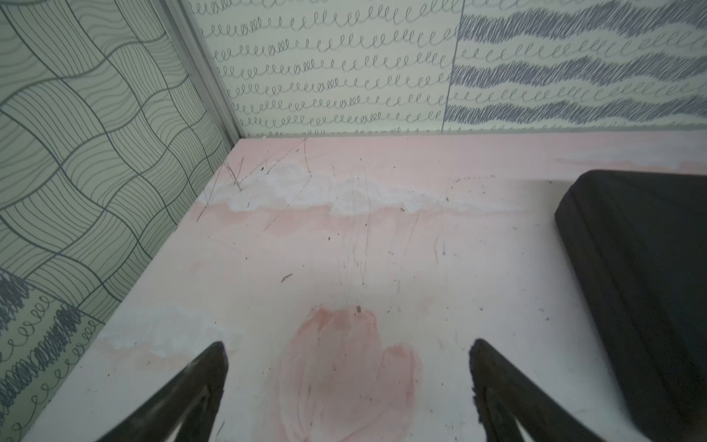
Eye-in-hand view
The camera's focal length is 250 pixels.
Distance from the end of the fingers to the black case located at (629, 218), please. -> My estimate: 23.2 cm.
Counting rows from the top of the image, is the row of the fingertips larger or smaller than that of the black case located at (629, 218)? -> The row number is larger for the fingertips.
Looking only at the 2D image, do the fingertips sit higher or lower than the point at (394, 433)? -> In the 2D image, the fingertips appear higher than the point at (394, 433).
